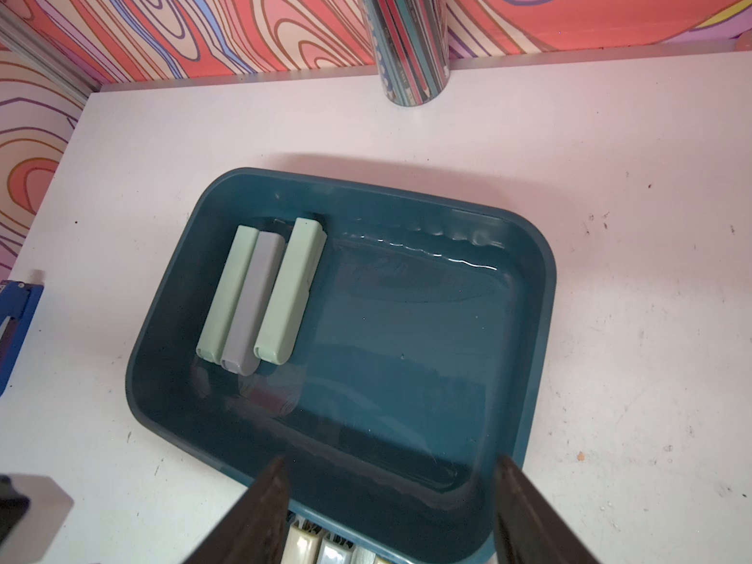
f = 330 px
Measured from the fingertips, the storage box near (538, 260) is 20.5 centimetres away.
